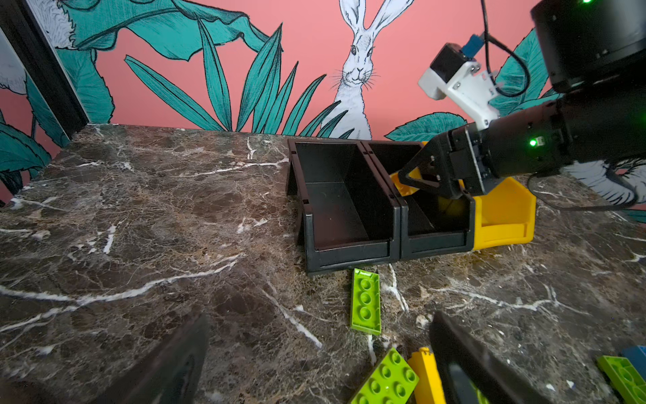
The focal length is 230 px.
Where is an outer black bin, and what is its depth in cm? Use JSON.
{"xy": [348, 212], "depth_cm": 36.4}
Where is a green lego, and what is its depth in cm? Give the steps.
Pixel: (366, 302)
Endpoints: (351, 301), (380, 301)
Size in pixels = 380 - 351 = 29 px
Actual size ~ 3.4 cm
Depth = focal length * actual size / size in pixels = 230 * 3.4 / 29 = 27.0 cm
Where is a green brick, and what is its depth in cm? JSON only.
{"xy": [389, 386], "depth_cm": 20.1}
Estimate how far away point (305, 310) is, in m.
0.253
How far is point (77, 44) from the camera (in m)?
0.370
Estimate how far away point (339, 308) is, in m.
0.262
